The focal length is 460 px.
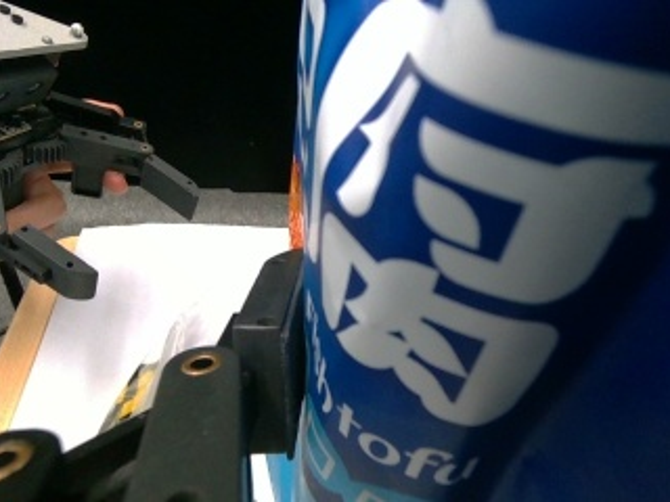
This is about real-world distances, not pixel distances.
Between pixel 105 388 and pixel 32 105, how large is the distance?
0.591 feet

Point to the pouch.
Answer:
(543, 260)

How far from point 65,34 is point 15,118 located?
5.0cm

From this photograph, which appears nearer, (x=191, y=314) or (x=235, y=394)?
(x=235, y=394)

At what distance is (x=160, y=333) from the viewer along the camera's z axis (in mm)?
345

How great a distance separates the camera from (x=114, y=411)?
0.891 feet

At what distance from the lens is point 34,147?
0.800 feet

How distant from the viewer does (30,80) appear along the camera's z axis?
227 mm

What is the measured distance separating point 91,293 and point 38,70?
11.3cm

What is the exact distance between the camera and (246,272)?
396 mm

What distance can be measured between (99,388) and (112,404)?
0.016 metres

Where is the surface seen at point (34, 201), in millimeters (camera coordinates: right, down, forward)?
(-168, -28, 261)

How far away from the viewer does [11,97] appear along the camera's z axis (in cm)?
22.7

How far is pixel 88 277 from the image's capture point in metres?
0.215

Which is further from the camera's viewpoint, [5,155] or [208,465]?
[5,155]

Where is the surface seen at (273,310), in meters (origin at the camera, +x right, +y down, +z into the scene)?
(-0.011, 0.011, 0.082)

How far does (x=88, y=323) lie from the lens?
0.344 meters

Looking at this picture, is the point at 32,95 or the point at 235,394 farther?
the point at 32,95
